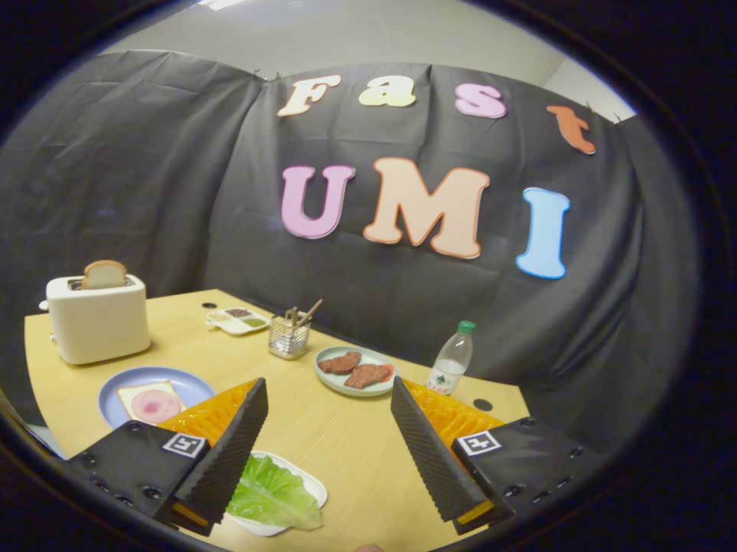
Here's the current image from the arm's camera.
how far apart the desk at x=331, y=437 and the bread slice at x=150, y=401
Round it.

around 30cm

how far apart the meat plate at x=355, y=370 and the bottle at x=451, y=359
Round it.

around 23cm

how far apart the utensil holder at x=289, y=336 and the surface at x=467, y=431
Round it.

around 53cm

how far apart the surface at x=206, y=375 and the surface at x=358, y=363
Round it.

around 36cm

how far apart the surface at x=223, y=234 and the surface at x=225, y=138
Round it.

around 55cm

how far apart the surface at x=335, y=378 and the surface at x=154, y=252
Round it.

around 87cm

